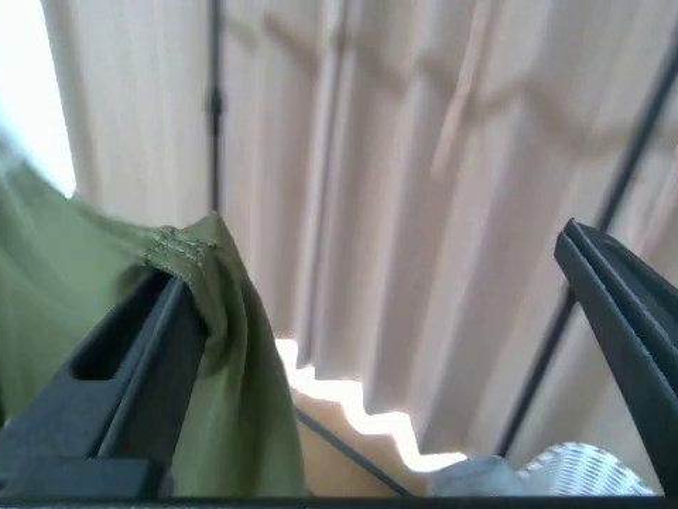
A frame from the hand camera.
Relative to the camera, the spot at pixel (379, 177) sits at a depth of 0.928 m.
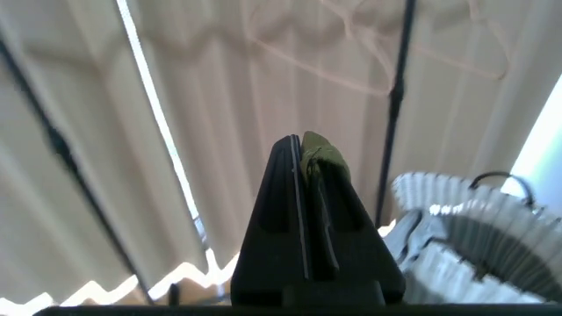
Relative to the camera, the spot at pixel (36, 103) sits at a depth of 0.493 m.
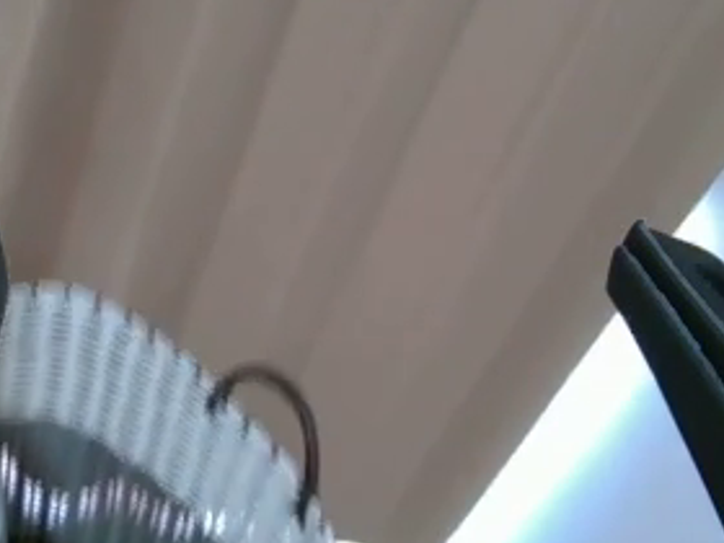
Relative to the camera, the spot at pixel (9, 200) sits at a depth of 0.909 m.
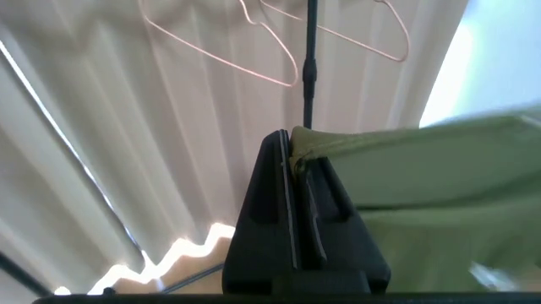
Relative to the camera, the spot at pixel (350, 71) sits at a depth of 0.971 m.
